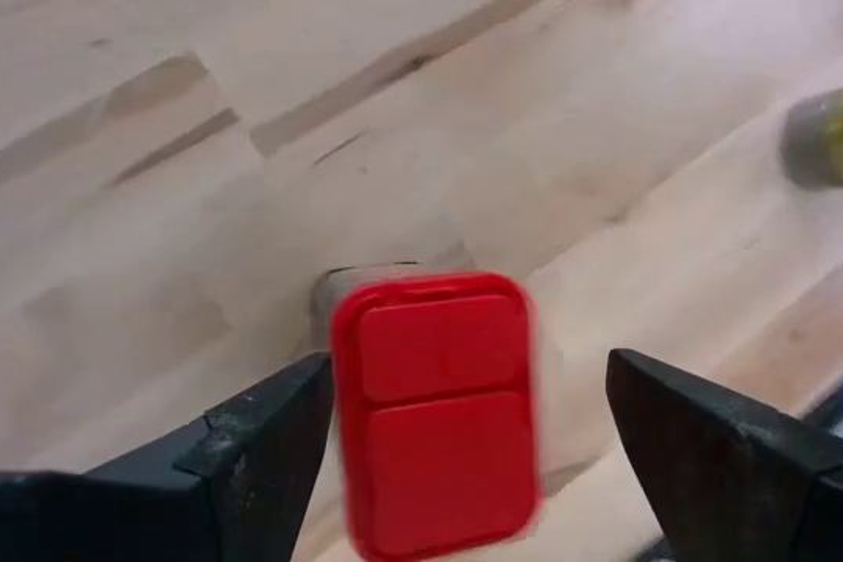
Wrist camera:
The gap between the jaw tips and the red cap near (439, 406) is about 1.0 cm.
